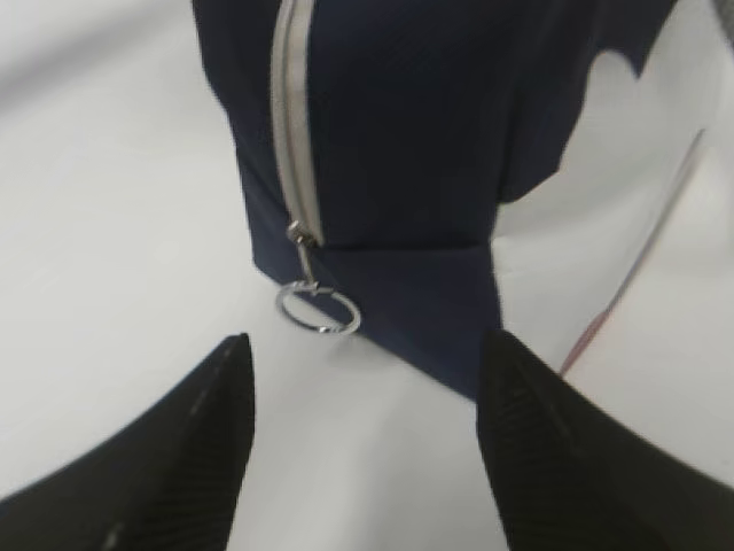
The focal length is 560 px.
Find the distance between the surface at x=482, y=212 and the camera.
[a] 3.3 inches
[b] 5.6 inches

b

The surface at x=524, y=33 is it farther from camera than the surface at x=477, y=262?
[a] No
[b] Yes

a

camera distance: the surface at x=445, y=79 less than the surface at x=382, y=180?
[a] Yes
[b] No

a

What's the as-the-crow-flies distance from the surface at x=477, y=262 to the surface at x=445, y=79?
[a] 2.3 inches
[b] 4.0 inches
[c] 1.3 inches

a

Who's farther from the camera here, the surface at x=249, y=358 or the surface at x=32, y=84?
[a] the surface at x=249, y=358
[b] the surface at x=32, y=84

b

what's the real distance the surface at x=482, y=212 to the surface at x=524, y=33
[a] 0.5 inches
[b] 1.0 inches
[c] 1.8 inches

c

